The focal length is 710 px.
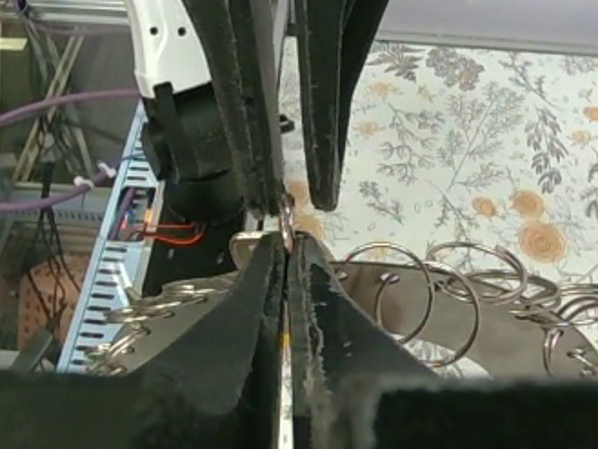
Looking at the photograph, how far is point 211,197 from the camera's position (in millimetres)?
559

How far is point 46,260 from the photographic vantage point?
1.875ft

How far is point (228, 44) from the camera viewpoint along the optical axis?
0.142 metres

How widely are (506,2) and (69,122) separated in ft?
1.583

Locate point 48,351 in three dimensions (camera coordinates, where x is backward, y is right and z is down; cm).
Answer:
(-52.6, -18.3, 9.2)

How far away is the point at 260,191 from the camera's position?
0.157m

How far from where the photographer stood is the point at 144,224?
597mm

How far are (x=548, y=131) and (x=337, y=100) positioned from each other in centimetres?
57.4

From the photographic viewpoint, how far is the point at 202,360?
0.275ft

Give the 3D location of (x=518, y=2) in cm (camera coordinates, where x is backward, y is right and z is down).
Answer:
(-77.0, 24.4, -24.6)

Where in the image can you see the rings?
[433, 280]

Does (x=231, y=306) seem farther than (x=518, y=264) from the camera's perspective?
No

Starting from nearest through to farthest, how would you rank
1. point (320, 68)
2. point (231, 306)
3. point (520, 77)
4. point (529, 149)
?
point (231, 306) → point (320, 68) → point (529, 149) → point (520, 77)

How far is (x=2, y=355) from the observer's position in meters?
0.523

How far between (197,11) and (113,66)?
2.006 feet

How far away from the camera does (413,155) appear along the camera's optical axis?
25.54 inches

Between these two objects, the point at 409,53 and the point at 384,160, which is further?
the point at 409,53

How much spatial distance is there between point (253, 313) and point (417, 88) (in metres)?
0.632
